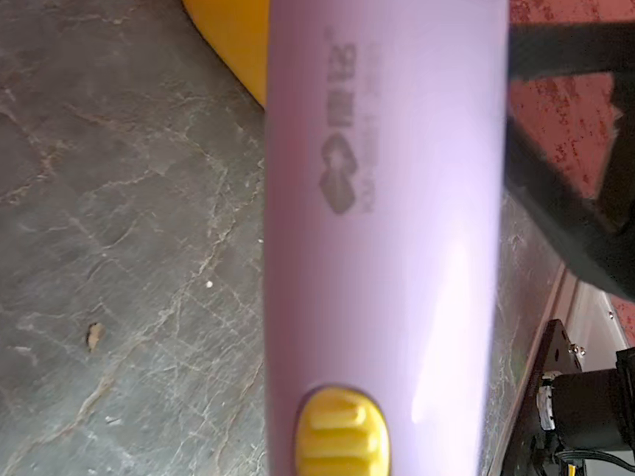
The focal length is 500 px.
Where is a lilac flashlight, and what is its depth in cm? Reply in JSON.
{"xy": [383, 214], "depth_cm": 6.1}
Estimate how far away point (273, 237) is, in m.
0.065
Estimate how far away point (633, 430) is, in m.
0.357
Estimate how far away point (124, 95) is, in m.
0.210
